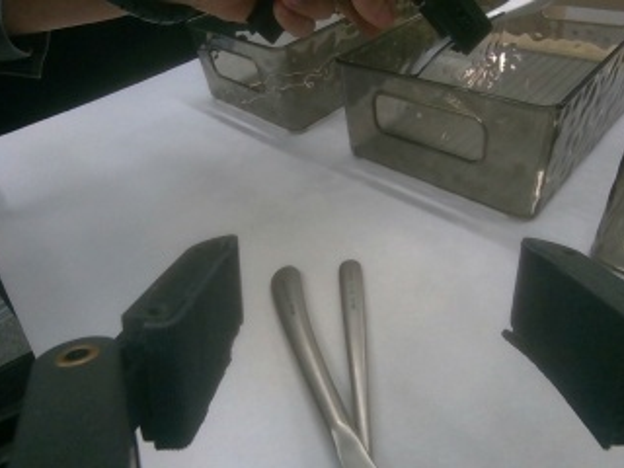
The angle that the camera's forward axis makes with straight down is 48°.
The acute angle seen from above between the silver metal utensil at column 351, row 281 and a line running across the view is 89°.
